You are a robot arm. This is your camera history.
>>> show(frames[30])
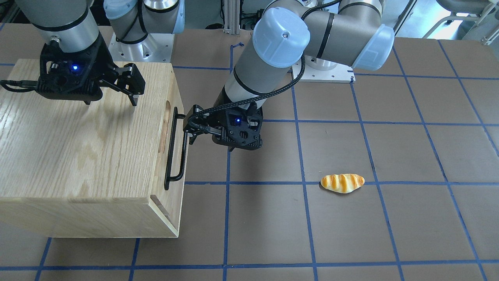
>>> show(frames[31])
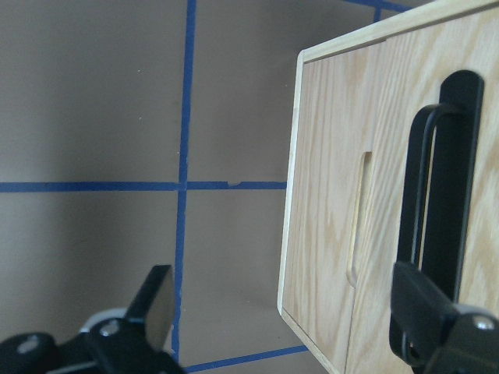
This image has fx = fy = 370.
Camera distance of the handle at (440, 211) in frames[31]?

About 0.230 m.

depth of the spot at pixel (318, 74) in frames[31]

Depth: 0.395 m.

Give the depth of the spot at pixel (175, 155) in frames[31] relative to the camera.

The depth is 0.413 m.

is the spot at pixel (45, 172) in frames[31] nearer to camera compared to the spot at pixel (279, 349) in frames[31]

yes

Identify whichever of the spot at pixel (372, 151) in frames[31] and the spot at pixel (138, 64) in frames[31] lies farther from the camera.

My answer is the spot at pixel (138, 64) in frames[31].

